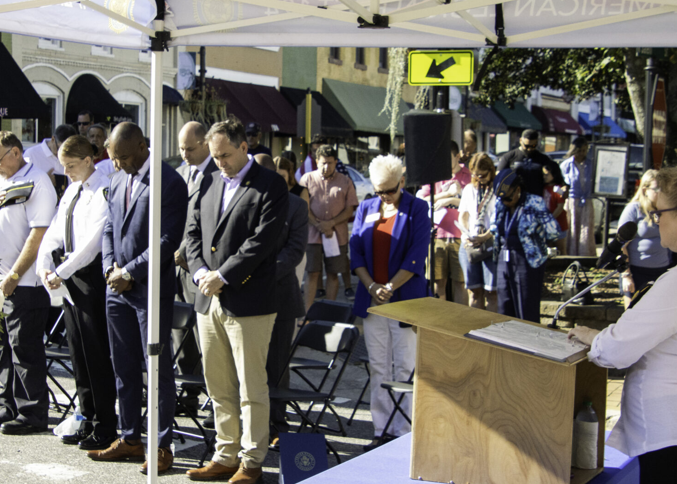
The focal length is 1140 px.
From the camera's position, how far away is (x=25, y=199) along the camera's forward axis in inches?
310

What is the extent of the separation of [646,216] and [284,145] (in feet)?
101

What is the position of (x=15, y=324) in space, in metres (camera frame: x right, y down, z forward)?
(-2.23, 0.57, 7.82)

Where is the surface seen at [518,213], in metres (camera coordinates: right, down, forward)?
(1.48, -0.23, 9.50)

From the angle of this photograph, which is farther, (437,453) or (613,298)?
(613,298)

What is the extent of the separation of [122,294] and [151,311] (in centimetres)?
140

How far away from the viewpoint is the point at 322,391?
31.1 ft

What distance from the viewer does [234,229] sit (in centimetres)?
678

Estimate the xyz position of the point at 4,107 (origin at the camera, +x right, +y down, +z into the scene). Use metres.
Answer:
(-8.37, -3.38, 28.39)

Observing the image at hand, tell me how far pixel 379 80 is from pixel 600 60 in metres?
26.6

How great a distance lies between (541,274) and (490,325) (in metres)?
5.46

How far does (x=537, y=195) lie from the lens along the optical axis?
9687 millimetres

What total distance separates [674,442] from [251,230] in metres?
3.42

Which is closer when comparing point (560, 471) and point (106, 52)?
point (560, 471)

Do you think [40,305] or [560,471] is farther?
[40,305]

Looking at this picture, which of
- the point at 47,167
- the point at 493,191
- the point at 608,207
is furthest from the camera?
the point at 608,207

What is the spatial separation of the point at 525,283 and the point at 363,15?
4.11 m

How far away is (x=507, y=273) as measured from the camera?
379 inches

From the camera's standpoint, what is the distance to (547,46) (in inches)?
275

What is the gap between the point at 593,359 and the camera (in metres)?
3.96

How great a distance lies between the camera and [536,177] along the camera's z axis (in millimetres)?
9900

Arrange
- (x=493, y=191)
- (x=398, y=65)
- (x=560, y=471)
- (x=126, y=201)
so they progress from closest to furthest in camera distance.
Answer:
(x=560, y=471), (x=126, y=201), (x=493, y=191), (x=398, y=65)

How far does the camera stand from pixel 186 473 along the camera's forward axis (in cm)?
708
